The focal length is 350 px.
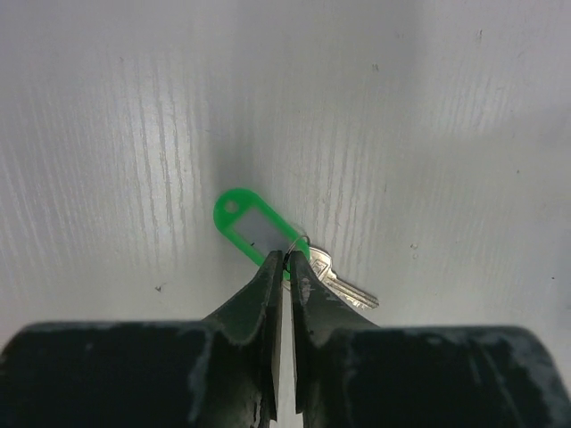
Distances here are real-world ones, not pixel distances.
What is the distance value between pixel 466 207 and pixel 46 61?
0.176m

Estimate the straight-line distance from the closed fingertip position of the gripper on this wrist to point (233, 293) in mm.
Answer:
30

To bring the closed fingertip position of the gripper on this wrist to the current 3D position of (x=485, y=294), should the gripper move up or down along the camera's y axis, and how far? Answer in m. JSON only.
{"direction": "down", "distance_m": 0.023}

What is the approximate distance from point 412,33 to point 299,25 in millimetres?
44

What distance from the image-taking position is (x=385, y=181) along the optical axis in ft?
0.490

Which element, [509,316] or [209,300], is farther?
[509,316]

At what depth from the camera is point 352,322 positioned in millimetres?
77

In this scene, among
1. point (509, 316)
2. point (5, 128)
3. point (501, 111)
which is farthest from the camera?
point (509, 316)

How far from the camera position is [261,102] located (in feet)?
0.433

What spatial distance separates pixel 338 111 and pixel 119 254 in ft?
0.349

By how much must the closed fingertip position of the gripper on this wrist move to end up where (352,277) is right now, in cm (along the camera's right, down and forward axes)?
(3.1, 1.1, 1.3)

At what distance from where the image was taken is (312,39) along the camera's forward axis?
0.127 meters

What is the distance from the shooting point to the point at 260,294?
0.096 meters

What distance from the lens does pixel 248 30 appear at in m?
0.124

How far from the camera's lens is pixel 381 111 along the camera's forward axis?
139 mm

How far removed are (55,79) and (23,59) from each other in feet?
0.035

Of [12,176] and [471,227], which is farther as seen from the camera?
[471,227]

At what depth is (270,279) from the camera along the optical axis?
0.110 m

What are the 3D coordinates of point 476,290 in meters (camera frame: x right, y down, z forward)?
(0.094, 0.039, 0.175)

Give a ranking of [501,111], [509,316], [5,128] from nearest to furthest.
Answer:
[5,128] < [501,111] < [509,316]

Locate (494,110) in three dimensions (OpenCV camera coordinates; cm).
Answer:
(8.6, -4.4, 14.6)

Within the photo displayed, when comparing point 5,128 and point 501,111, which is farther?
point 501,111

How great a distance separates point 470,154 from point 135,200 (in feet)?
0.466

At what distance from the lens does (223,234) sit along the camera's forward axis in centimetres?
14.6

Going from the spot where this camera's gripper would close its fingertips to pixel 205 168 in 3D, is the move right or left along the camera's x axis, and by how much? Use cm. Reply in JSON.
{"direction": "left", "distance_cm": 3.1}

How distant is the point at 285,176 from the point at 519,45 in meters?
0.108

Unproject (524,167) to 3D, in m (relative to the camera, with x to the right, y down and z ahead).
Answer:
(0.106, -0.021, 0.156)
